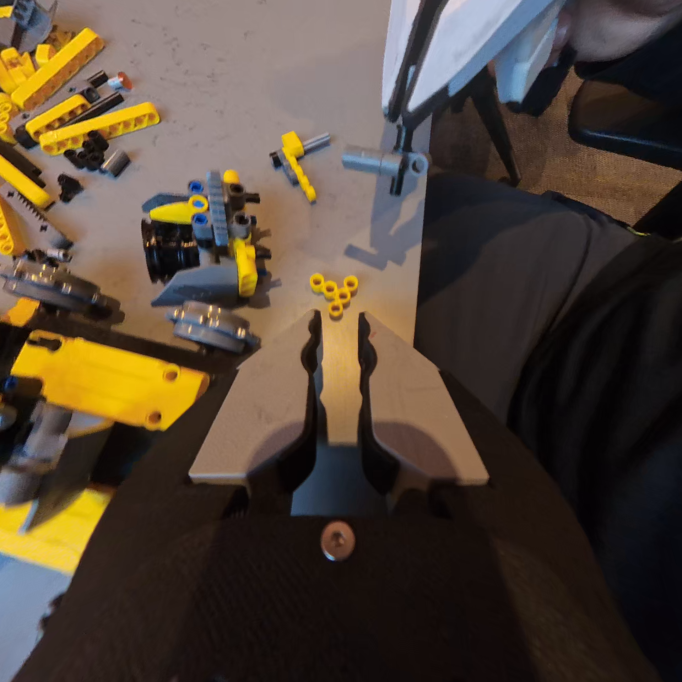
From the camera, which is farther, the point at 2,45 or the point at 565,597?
the point at 2,45

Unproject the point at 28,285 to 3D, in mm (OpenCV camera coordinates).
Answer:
(-134, -24, 123)

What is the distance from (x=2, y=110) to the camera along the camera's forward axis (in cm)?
17.9

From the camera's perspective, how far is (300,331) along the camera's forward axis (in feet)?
0.375

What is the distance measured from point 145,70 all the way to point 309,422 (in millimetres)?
269

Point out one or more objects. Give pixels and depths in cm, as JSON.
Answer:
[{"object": "grey counter", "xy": [258, 55], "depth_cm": 19.8}]

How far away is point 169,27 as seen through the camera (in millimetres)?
204

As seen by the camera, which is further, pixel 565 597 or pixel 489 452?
pixel 489 452

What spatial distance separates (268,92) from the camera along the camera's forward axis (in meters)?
0.191

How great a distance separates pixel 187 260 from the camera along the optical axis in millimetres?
138

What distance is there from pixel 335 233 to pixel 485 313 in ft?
0.511

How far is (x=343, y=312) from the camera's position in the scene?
0.513 ft

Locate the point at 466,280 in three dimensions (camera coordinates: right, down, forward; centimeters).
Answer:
(11.1, -5.4, 25.3)

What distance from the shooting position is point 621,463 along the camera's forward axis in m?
0.148

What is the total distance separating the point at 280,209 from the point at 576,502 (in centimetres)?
24.3

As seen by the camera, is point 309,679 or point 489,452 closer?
point 309,679

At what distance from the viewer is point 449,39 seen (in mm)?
86

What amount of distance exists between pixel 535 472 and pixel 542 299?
230 mm
